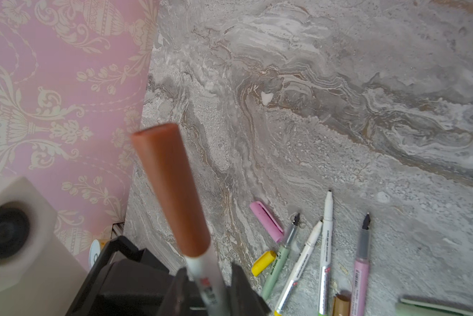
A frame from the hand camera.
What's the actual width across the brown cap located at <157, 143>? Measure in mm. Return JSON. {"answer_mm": 10}
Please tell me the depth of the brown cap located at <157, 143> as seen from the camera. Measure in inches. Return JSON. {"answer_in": 2.2}
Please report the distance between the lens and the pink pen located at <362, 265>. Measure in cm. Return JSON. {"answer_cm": 23.1}
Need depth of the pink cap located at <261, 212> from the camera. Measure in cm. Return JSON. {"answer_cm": 32.0}
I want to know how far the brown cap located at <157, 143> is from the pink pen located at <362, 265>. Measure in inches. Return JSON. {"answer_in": 10.3}
